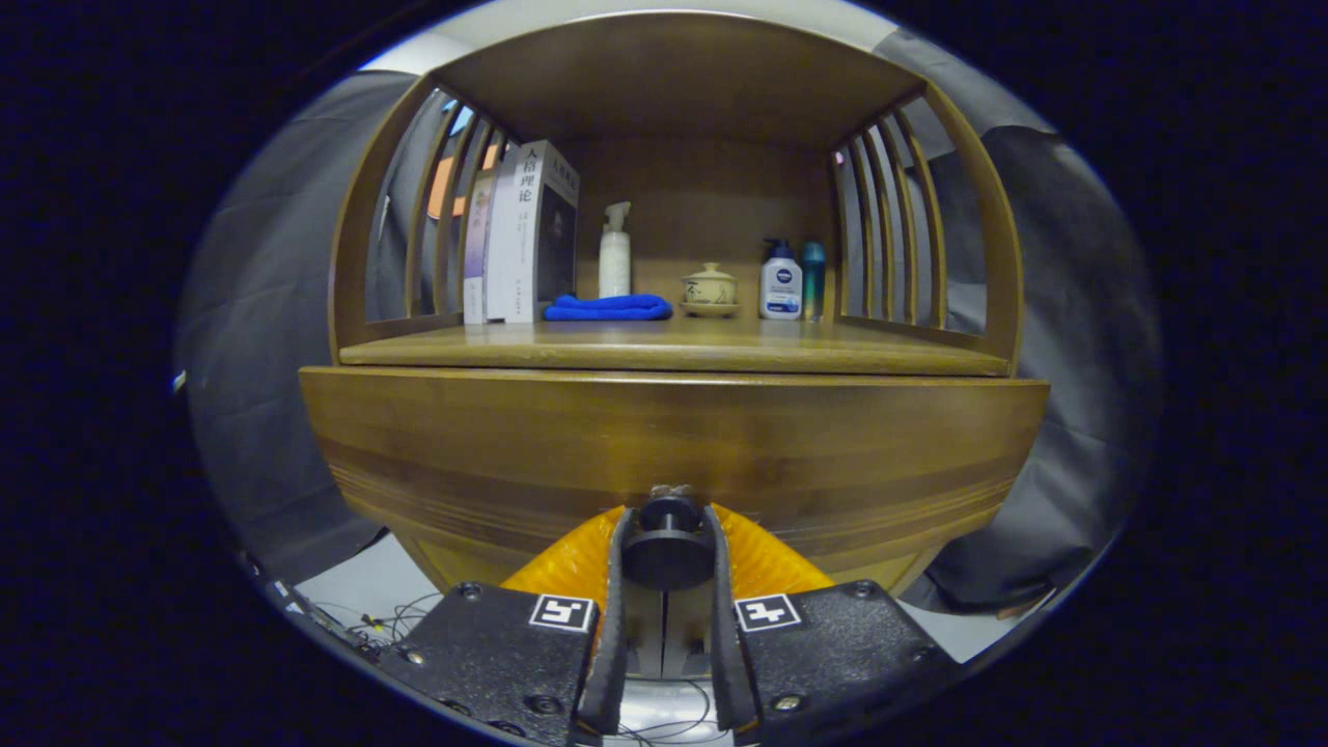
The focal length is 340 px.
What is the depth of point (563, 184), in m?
0.379
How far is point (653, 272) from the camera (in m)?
0.498
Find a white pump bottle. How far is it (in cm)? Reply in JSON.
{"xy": [780, 280], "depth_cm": 46.4}
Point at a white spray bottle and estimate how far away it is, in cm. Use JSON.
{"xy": [614, 252], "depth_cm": 44.4}
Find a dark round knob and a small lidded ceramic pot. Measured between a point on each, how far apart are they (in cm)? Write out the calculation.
Dark round knob: at (667, 540), depth ~ 10.7 cm
Small lidded ceramic pot: at (710, 287), depth ~ 42.6 cm
Difference in the image plane ~ 21.6 cm
Depth difference = 42.6 - 10.7 = 31.9 cm
Distance = sqrt(difference in the image plane**2 + depth difference**2) = sqrt(21.6**2 + 31.9**2) = 38.5 cm
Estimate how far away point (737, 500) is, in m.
0.147
